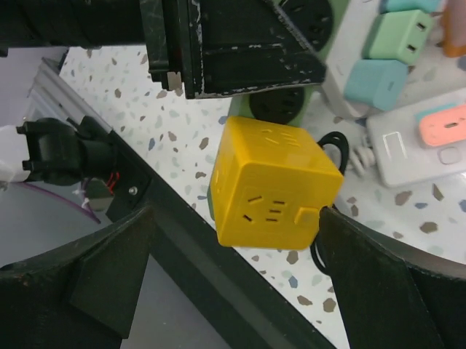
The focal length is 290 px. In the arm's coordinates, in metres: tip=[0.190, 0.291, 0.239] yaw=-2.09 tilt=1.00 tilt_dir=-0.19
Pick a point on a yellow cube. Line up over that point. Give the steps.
Yellow cube: pixel (274, 179)
Going straight down, the gripper lands at: (236, 213)
Error right in the picture ~ 0.020 m
Error up in the picture ~ 0.017 m
Picture right, in the arm's axes = (cos(yaw), sin(yaw)) = (cos(-2.09), sin(-2.09)) = (-0.496, -0.868)
Picture up, in the arm's axes = (-sin(yaw), cos(yaw)) = (0.868, -0.496)
Move = error right * picture right + error up * picture up = 0.020 * (-0.496, -0.868) + 0.017 * (0.868, -0.496) = (0.005, -0.026) m
New position = tip + move = (0.190, 0.291) + (0.005, -0.026) = (0.195, 0.265) m
Length of the move = sqrt(0.005**2 + (-0.026)**2) = 0.026 m
Lined up to begin with (within 0.02 m)? 0.026 >= 0.02, so no
